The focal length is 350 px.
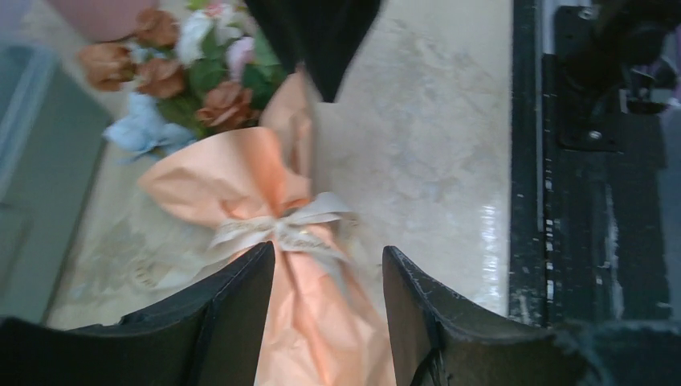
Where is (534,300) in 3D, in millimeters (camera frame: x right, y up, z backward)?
(193, -108, -351)

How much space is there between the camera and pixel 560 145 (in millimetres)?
392

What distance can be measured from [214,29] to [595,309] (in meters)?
0.50

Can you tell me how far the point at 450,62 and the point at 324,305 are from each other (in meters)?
0.34

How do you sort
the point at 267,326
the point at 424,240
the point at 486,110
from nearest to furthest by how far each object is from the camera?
1. the point at 267,326
2. the point at 424,240
3. the point at 486,110

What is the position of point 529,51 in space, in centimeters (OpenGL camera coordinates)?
(23.7, 18.4, -44.1)

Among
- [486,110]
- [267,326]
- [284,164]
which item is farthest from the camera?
[486,110]

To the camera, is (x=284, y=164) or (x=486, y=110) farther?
(x=486, y=110)

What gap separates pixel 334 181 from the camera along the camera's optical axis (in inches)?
15.86

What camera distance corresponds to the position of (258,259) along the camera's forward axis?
12.0 centimetres

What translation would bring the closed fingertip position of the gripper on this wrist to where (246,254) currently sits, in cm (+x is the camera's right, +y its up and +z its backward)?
(-2.9, 0.2, 2.1)

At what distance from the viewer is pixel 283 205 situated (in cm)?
33.2

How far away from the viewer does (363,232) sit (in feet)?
1.25

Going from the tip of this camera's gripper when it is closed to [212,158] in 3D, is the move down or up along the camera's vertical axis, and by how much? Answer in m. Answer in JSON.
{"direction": "up", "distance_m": 0.056}

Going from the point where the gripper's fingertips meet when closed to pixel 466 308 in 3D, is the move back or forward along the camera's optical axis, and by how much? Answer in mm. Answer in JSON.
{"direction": "back", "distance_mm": 67}

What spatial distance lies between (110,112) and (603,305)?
614 millimetres

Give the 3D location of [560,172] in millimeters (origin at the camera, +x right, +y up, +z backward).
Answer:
(242, 25, -385)

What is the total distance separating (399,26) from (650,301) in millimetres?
420

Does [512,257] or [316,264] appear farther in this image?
[512,257]

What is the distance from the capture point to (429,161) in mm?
403

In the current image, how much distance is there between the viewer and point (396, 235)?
1.245ft

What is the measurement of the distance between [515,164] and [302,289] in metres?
0.28

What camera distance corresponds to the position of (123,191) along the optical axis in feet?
1.36

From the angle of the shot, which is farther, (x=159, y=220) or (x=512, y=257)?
(x=159, y=220)

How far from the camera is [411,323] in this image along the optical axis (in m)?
0.09

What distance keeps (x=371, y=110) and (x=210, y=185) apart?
0.707 feet

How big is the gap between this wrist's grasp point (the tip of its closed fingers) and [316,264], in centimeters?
18.5
